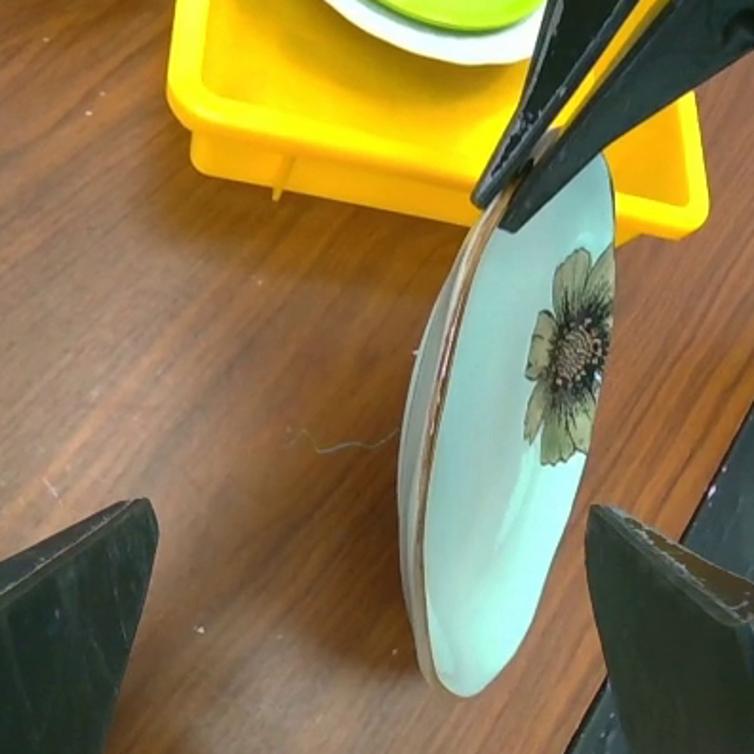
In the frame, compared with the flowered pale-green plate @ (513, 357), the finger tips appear lower.
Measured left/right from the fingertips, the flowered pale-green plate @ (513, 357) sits 42 mm right.
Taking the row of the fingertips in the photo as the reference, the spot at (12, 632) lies below it.
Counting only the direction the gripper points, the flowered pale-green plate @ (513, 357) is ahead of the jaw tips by 86 mm.
